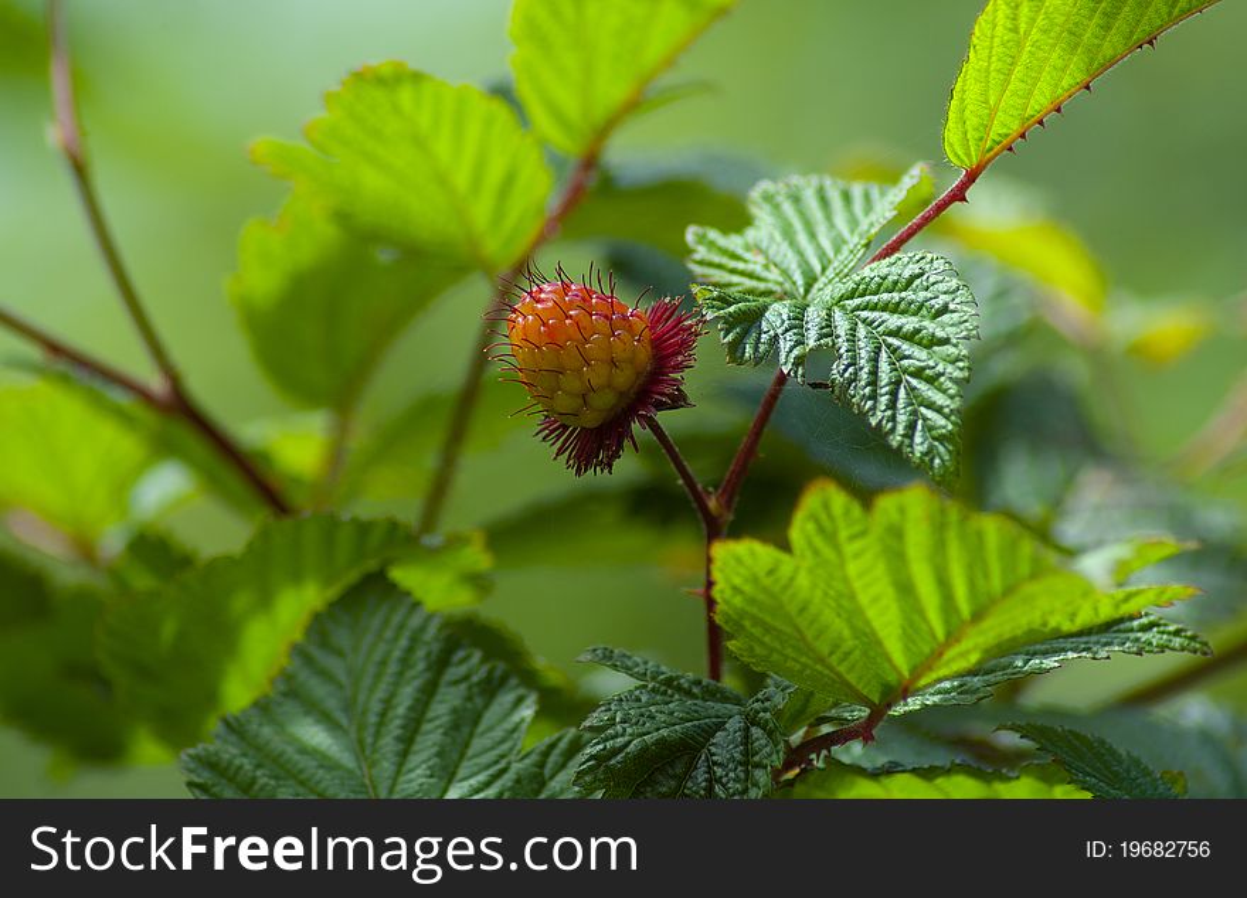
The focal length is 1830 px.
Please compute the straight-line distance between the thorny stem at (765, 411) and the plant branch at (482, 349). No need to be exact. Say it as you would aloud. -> Three inches.
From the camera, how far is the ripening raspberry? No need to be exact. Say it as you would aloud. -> Seven inches.
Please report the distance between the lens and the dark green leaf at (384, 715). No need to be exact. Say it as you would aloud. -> Eight inches.
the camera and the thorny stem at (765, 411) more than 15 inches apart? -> No.
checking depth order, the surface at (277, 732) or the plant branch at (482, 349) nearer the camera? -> The surface at (277, 732).
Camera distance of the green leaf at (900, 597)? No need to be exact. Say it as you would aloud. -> Seven inches.
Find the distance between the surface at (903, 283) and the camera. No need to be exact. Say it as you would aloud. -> Seven inches.
